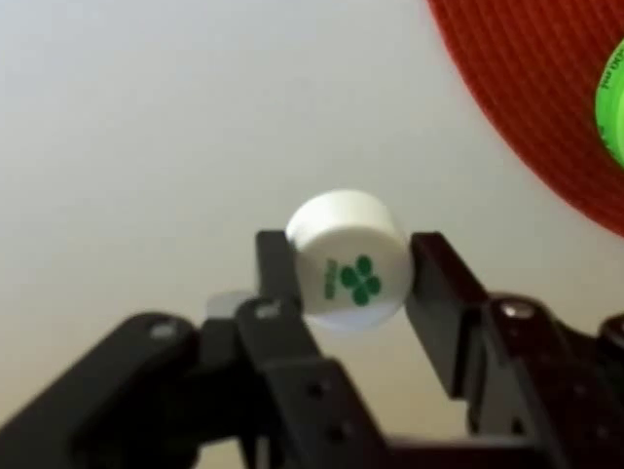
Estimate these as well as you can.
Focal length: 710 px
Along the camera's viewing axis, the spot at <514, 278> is 290 mm out.
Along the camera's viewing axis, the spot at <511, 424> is 111 mm out.
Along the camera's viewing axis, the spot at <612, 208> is 274 mm out.
